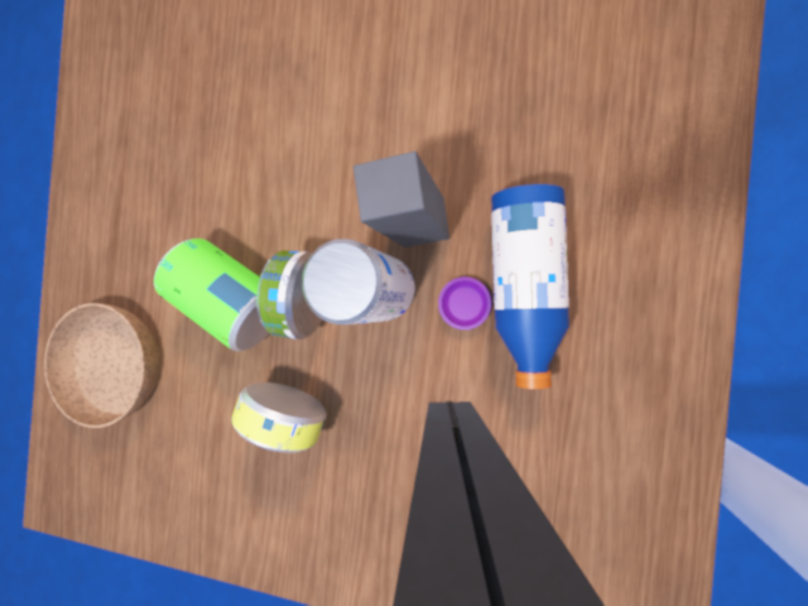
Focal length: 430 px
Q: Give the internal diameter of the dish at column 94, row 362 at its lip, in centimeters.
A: 13.7 cm
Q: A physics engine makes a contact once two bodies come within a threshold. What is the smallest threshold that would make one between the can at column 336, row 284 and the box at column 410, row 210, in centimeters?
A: 1.4 cm
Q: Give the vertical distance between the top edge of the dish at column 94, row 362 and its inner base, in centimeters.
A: 2.8 cm
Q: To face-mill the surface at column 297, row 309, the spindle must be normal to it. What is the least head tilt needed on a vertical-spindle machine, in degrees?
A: 89°
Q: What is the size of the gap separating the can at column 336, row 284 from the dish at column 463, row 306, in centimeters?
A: 2.7 cm
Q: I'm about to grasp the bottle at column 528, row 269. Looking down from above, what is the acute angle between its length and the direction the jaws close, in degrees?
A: 90°
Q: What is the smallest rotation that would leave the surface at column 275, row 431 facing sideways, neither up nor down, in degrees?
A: 65°
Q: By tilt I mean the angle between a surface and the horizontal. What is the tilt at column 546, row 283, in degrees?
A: 21°
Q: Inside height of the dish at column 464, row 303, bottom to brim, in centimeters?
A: 0.8 cm
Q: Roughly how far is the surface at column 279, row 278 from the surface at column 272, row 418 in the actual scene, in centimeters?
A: 12.4 cm
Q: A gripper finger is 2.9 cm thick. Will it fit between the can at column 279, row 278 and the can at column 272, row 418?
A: yep
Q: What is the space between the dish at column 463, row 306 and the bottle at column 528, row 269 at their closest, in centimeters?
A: 1.0 cm
